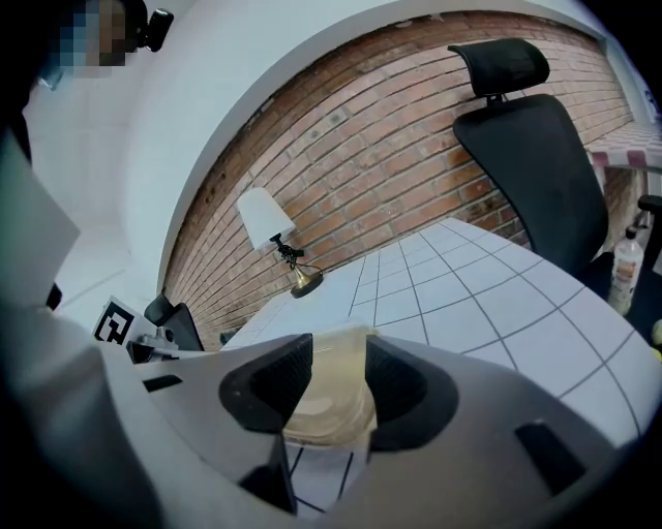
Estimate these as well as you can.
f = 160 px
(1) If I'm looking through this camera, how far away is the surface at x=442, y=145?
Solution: approximately 35.3 cm
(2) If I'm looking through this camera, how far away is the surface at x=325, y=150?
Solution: approximately 45.9 cm
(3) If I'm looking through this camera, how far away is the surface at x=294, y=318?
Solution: approximately 38.9 cm
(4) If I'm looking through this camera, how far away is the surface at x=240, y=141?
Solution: approximately 51.6 cm
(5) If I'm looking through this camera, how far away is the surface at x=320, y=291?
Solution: approximately 46.3 cm
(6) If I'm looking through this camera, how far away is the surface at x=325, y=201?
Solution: approximately 52.7 cm
